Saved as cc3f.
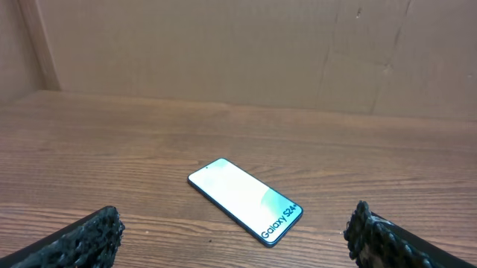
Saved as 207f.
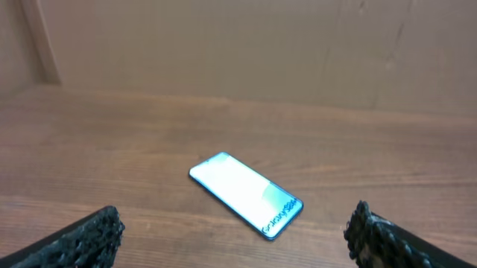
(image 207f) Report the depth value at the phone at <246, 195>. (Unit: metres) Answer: 0.324 meters
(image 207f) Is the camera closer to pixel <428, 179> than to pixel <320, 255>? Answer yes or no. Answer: No
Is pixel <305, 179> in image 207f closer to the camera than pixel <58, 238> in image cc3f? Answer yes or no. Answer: No
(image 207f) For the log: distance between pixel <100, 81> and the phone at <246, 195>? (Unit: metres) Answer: 0.529 meters
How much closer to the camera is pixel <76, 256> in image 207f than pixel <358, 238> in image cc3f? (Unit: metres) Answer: 0.021 meters
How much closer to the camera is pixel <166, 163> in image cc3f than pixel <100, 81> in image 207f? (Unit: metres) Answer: 0.231 meters
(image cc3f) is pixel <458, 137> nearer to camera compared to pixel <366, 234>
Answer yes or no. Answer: No
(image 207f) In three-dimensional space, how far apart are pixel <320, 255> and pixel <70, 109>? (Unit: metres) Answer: 0.561 meters
